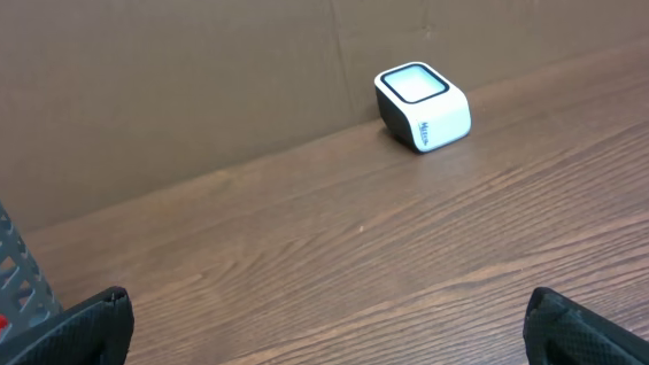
At what distance from the camera does the barcode scanner @ (424, 107) appear?
A. 48.3 cm B. 27.8 cm C. 15.9 cm
A
At what distance from the camera does the spot at pixel (618, 126) appear?
A. 29.3 cm B. 44.4 cm
B
At what distance from the camera does the spot at pixel (525, 352) appear?
A. 14.1 cm B. 22.9 cm C. 8.6 cm
C
At what distance from the camera does the spot at pixel (226, 263) appear?
A. 9.1 cm B. 40.5 cm C. 19.2 cm
B
At what distance from the camera does the spot at pixel (511, 40) appear?
A. 41.3 cm B. 63.7 cm C. 98.2 cm
B
At what distance from the camera does the spot at pixel (344, 288) appear?
A. 50.1 cm B. 33.3 cm C. 113.0 cm D. 75.2 cm
B
Let me know the depth of the spot at pixel (128, 43).
A. 74.5 cm B. 52.8 cm
B
Find the depth of the spot at pixel (545, 250).
A. 60.1 cm B. 31.3 cm C. 16.3 cm
B
